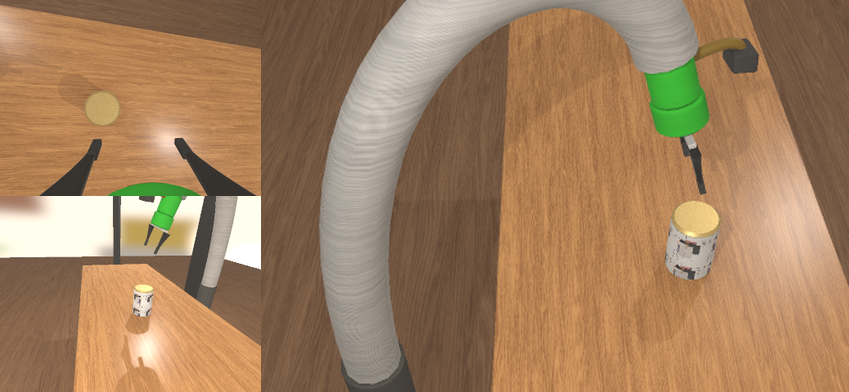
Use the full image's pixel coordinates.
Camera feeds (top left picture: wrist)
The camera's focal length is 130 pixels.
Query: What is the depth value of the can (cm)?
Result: Estimated at 26.8 cm.
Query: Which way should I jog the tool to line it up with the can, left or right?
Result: I'd say left.
